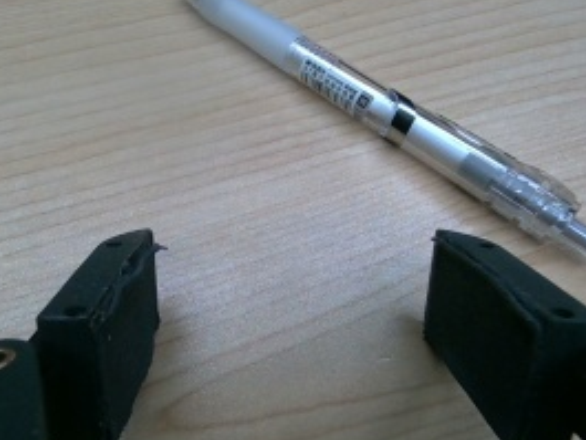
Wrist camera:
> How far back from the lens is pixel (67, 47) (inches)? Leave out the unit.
5.9
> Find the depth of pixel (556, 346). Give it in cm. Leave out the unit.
6.6
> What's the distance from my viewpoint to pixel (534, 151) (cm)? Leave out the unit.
14.1
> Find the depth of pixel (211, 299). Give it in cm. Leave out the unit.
10.9
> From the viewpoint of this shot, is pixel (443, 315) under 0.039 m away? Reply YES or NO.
NO
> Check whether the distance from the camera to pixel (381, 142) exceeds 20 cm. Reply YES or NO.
NO
